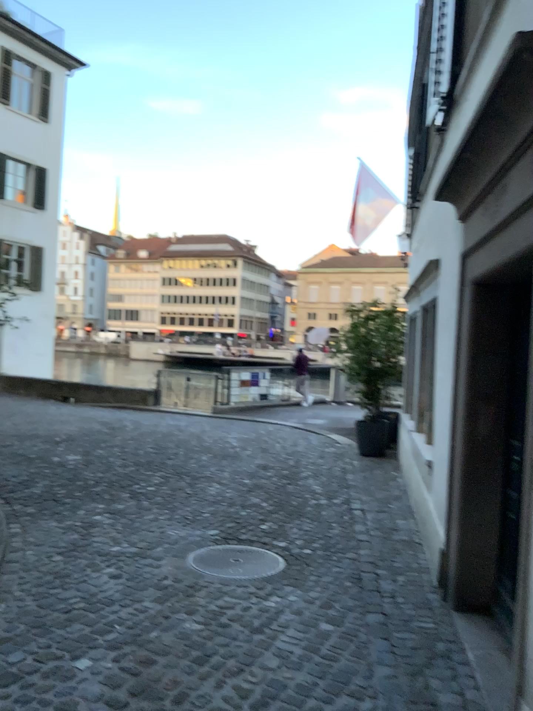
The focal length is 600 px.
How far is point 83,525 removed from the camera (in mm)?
4664

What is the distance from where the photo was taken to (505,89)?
2.24 m

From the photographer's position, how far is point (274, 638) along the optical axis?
3.09 meters

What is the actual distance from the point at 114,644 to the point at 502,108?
2991 millimetres

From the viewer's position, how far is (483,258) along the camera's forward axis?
3094mm

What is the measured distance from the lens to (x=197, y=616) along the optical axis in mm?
3287

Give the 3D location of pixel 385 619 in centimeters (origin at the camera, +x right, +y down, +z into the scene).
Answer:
(69, 156, 343)

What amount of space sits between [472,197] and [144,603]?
2.93 meters

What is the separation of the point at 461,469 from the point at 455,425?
0.28m

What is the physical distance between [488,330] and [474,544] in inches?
49.7

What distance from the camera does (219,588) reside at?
3.70m

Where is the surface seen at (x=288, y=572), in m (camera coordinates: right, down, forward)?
(0.16, 1.53, 4.07)

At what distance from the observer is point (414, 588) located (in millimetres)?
3908

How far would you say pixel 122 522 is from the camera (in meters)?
4.82

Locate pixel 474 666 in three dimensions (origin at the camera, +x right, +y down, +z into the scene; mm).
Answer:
(1030, 1569, 2936)

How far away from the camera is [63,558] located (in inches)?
157
